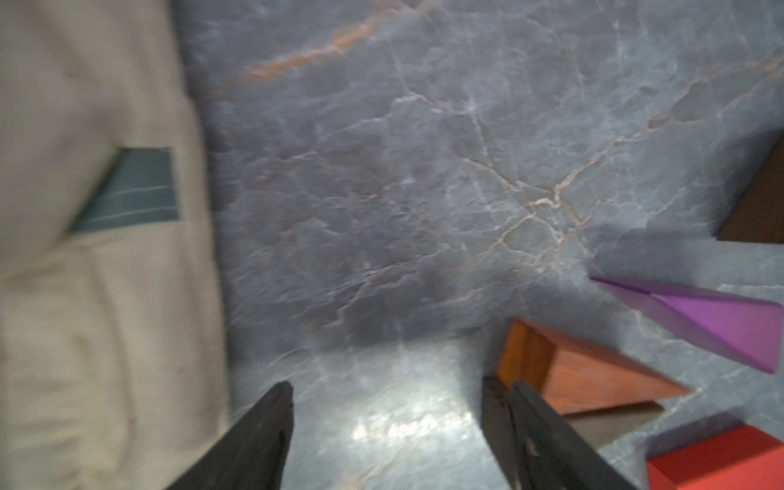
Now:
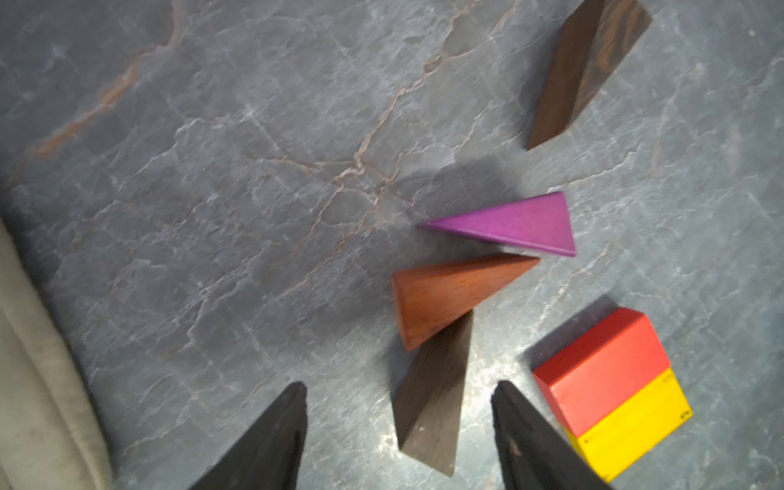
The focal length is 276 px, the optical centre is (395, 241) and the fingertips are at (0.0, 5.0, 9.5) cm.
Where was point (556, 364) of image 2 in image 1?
[679, 463]
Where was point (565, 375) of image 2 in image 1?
[695, 481]
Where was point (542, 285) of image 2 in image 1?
[684, 378]
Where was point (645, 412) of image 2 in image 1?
out of view
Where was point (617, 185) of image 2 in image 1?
out of view
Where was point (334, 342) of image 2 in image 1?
[474, 368]
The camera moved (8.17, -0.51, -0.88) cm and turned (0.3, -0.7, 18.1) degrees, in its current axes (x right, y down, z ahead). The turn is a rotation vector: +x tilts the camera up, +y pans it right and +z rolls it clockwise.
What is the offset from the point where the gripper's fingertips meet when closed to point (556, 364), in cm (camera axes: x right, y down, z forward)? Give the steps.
Match in image 1: (679, 463)
Lens distortion: small
Corrected for the turn = (679, 463) rotated by (-0.3, 0.7, -18.1) degrees = (743, 367)
Parallax in x = 743 - 556 = 187 px
Pixels from centre = 743 - 395 = 348 px
Depth = (focal length * move right - pixels from centre * move ahead) / parallax = (276 * 8.17 - 348 * (-0.88)) / 187 = (2254.92 - (-306.24)) / 187 = 2561.16 / 187 = 13.7 cm
Right of the camera ≈ 8.0 cm
Down from the camera ≈ 5.7 cm
Offset = (right, down, depth) - fingertips = (8.0, 5.7, 13.7) - (0.0, 5.0, 9.5) = (8.0, 0.7, 4.2) cm
Between the fingers? no
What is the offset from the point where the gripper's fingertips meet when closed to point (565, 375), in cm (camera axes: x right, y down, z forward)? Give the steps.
Match in image 1: (695, 481)
Lens distortion: small
Corrected for the turn = (695, 481) rotated by (-0.3, 0.7, -18.1) degrees = (765, 379)
Parallax in x = 765 - 565 = 200 px
Pixels from centre = 765 - 395 = 370 px
Depth = (focal length * move right - pixels from centre * move ahead) / parallax = (276 * 8.17 - 370 * (-0.88)) / 200 = (2254.92 - (-325.6)) / 200 = 2580.52 / 200 = 12.9 cm
Right of the camera ≈ 8.0 cm
Down from the camera ≈ 5.9 cm
Offset = (right, down, depth) - fingertips = (8.0, 5.9, 12.9) - (0.0, 5.0, 9.5) = (8.0, 0.9, 3.4) cm
Between the fingers? no
